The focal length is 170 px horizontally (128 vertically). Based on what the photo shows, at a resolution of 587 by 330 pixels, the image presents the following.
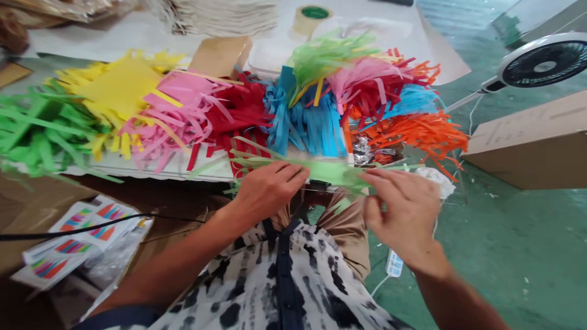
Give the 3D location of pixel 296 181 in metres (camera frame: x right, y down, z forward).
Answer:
(0.003, 0.031, 0.265)

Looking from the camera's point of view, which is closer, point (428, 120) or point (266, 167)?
point (266, 167)

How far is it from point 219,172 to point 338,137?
258 mm

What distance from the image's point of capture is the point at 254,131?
0.34 metres

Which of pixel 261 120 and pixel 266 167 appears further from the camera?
pixel 261 120

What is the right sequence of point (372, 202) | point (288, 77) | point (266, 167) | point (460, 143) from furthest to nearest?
point (460, 143) > point (288, 77) > point (266, 167) > point (372, 202)

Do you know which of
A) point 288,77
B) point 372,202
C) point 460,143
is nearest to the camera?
point 372,202

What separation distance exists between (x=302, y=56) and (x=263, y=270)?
0.56 m

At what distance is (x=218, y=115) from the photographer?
0.31 m

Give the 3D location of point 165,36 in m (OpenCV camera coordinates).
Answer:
(-0.342, -0.452, 0.416)

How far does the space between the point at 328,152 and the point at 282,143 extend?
9.7cm

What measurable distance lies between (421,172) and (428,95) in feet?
0.64

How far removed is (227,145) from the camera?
1.061ft

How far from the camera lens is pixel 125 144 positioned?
1.063ft

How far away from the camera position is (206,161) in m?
0.34

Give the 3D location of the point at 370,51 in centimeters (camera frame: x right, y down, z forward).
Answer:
(13.2, -25.9, 28.0)

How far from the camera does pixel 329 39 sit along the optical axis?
0.904ft

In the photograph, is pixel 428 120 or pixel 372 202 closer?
pixel 372 202

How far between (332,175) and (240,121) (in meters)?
0.22

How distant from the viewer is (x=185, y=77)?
31.1cm

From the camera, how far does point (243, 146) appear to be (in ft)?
1.09

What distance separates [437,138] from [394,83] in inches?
6.76

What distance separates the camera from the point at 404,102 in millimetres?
343
